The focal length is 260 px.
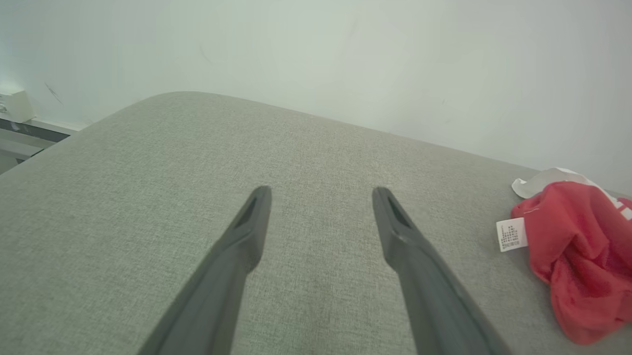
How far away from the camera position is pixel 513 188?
32.9 centimetres

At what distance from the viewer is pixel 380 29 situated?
1.712 ft

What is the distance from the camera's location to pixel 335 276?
0.184 meters

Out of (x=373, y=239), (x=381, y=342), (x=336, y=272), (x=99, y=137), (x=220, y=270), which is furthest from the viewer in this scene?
(x=99, y=137)

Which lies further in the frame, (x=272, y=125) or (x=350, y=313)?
(x=272, y=125)

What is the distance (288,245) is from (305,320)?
0.056 metres

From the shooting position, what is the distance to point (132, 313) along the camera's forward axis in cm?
14.5

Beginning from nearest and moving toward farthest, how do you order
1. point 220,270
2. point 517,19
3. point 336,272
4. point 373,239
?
point 220,270 < point 336,272 < point 373,239 < point 517,19

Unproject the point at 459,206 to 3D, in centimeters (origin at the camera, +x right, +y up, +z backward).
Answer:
(15.5, -3.2, -27.3)

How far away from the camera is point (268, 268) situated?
0.181 meters

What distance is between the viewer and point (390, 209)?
3.60 inches

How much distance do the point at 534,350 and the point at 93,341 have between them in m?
0.282

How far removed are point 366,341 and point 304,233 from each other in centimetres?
8.8

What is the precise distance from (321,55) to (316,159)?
35.5cm

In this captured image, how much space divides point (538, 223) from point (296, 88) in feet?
1.680

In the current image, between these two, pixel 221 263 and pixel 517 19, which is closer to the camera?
pixel 221 263

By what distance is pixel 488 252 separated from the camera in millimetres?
227

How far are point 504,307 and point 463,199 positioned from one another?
12.6cm

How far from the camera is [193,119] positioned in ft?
1.120

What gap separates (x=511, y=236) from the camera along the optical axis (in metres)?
0.225

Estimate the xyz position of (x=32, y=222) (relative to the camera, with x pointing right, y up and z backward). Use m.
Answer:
(-0.218, -0.034, -0.181)

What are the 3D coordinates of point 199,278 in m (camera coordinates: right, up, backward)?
(-0.031, -0.027, -0.065)

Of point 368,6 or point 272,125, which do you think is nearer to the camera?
point 272,125
